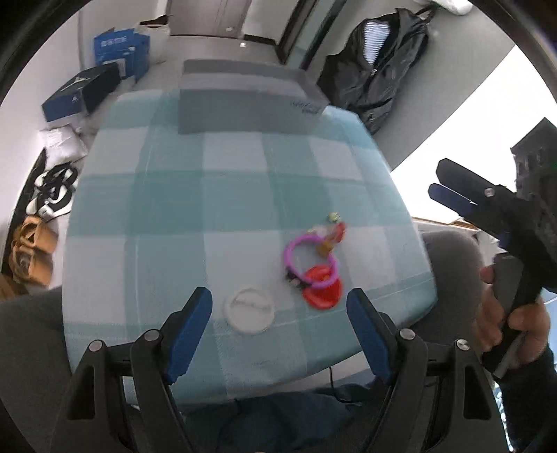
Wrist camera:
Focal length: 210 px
Question: Please estimate how far the point at column 441, row 293 lies from the checked worktop located at column 174, row 208. [millimeters] Leave out the unit.
Answer: 360

Question: Based on this photo, what's the distance between the point at column 105, row 296 and the point at column 297, row 134, in millimeters? Leave out the unit.
Answer: 294

Question: What's the camera depth reading for the checked worktop located at column 174, row 208, in millimeters? Leave out the unit.
Answer: 178

Question: The point at column 334, row 160 and the point at column 276, row 170: distance, in millimeters? Leave out the unit.
Answer: 97

Question: Please give distance of the point at column 247, row 383 from the point at column 164, row 151. [millimeters] Leave out the unit.
Answer: 239

Question: I'm trying to figure out how much farther back the point at column 334, row 160 is than the point at column 105, row 296. Any idea, in millimeters? Leave out the unit.
Answer: 153

